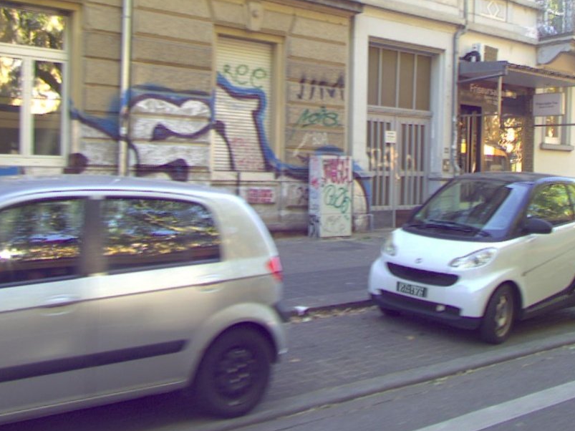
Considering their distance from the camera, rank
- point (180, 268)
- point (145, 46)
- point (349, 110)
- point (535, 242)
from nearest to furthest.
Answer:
point (180, 268) < point (535, 242) < point (145, 46) < point (349, 110)

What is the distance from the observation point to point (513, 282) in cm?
690

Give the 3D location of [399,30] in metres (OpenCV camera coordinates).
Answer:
(2.29, -3.64, 14.39)

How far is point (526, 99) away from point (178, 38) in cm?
986

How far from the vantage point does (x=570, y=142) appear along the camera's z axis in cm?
1862

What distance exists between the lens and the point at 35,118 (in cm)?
1048

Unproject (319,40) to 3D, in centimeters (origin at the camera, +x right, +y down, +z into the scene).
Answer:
(59, -311, 1299)

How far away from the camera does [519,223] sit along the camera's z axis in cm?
685

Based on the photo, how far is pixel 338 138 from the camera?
43.9 feet

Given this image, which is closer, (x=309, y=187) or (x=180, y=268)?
(x=180, y=268)

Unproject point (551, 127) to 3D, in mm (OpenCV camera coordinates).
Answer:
(7167, -2308, 19346)

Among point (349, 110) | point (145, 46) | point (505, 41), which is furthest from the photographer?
point (505, 41)

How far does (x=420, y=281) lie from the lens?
275 inches

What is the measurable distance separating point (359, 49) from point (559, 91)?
6162mm

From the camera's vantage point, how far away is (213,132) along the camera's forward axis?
11.8 meters

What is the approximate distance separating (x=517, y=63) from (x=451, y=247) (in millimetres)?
9145

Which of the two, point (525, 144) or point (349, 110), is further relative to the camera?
point (525, 144)

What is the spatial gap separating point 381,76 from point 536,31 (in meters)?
5.41

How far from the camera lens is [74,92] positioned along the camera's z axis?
10438 mm

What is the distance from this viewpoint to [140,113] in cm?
1084

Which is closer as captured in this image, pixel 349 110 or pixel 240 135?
pixel 240 135

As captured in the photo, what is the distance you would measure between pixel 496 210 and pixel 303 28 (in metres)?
5.78

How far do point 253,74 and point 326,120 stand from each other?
5.45 feet
